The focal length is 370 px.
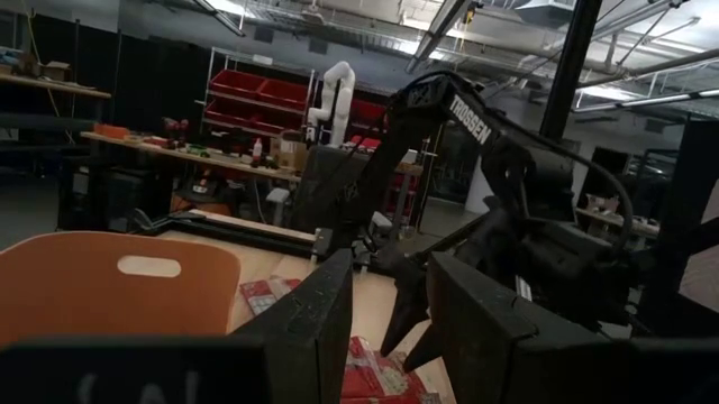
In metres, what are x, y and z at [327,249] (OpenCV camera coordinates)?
(-0.076, 0.097, 0.806)

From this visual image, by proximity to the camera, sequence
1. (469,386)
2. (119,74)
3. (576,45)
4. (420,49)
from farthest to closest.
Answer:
(420,49) > (119,74) > (576,45) > (469,386)

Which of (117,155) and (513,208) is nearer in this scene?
(513,208)

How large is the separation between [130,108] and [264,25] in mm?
2063

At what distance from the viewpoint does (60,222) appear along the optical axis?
2.911 meters

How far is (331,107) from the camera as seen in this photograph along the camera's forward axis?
9.445 ft

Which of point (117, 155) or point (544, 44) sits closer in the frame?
point (117, 155)

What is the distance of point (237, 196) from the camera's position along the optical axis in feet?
10.989

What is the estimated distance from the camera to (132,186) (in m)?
2.945

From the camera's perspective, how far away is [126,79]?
12.930ft

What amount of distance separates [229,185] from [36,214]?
1.553 meters

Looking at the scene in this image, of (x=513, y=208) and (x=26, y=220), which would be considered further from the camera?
(x=26, y=220)

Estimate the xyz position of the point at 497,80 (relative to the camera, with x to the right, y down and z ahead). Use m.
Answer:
(1.879, -1.751, 5.041)

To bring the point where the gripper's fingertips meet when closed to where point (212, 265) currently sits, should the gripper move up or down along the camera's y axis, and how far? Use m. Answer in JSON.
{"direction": "down", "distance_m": 0.046}

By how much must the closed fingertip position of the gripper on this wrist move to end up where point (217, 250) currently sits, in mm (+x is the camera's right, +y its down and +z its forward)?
(-170, 31, 291)

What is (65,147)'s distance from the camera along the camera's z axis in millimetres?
3340

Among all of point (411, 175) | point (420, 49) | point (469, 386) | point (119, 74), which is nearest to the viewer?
point (469, 386)

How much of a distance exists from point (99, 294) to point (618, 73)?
527.7cm

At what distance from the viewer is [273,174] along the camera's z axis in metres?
3.078

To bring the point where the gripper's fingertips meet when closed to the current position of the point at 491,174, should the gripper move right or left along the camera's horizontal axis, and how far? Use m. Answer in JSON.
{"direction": "right", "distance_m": 0.121}

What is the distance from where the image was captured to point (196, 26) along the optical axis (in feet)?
15.522

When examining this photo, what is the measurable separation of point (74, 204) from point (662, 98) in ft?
21.134

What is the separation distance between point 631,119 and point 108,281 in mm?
6139

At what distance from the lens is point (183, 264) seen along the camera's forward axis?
39.9cm

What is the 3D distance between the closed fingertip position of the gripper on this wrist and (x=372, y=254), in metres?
0.727

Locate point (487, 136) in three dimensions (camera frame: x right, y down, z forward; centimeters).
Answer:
(13.9, -7.7, 40.3)

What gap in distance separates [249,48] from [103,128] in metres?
2.419
